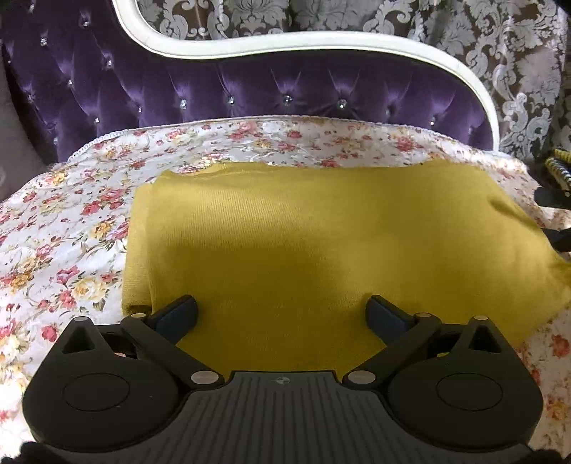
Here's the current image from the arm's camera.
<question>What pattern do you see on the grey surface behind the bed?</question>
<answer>It has an ornate pattern of swirling leaves and flowers.</answer>
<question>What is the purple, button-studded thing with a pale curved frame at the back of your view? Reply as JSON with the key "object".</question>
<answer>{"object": "headboard"}</answer>
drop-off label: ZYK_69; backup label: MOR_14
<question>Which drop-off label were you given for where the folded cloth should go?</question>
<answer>ZYK_69</answer>
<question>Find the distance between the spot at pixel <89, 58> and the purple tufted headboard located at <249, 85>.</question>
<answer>34.2 centimetres</answer>
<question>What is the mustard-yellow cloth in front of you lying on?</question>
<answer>a floral bedspread</answer>
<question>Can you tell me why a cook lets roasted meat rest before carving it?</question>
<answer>Resting lets the juices settle back through the meat so less runs out when it is cut.</answer>
